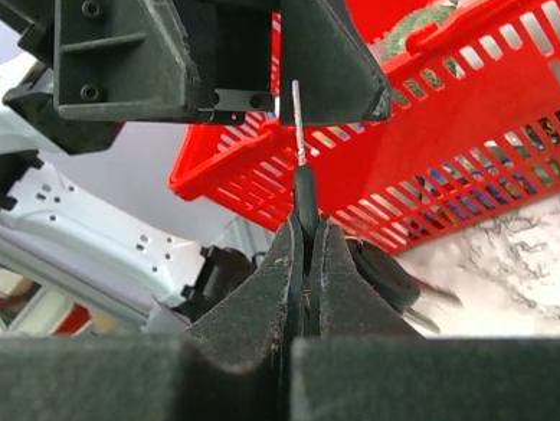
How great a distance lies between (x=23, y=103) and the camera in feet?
1.21

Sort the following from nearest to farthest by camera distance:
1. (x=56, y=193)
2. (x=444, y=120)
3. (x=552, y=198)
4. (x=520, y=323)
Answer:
(x=444, y=120), (x=520, y=323), (x=552, y=198), (x=56, y=193)

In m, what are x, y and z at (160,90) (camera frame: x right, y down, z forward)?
(-0.033, -0.034, 0.159)

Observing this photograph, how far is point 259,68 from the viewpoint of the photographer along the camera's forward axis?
253 millimetres

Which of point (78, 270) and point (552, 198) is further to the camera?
point (78, 270)

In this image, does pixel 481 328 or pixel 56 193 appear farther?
pixel 56 193

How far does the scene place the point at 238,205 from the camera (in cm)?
57.3

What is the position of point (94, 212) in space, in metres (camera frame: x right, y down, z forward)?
(-0.181, 0.001, 0.577)

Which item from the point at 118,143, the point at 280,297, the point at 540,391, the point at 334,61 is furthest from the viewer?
the point at 118,143

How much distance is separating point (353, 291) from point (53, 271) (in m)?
0.87

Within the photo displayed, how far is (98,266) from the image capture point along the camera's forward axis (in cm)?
91.2

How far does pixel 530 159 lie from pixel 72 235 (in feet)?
1.41

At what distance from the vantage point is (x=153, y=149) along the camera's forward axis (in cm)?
86.3

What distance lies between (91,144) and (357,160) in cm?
22.4

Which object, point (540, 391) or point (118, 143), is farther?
point (118, 143)

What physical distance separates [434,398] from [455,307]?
0.53 meters

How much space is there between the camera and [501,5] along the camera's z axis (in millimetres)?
334

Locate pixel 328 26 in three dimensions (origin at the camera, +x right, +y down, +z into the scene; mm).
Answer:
(18, -68, 204)

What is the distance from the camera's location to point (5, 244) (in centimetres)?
86.0

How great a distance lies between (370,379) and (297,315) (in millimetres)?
58

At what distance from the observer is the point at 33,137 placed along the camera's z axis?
1.312 ft

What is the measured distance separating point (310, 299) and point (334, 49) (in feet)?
0.42

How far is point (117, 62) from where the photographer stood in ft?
0.62
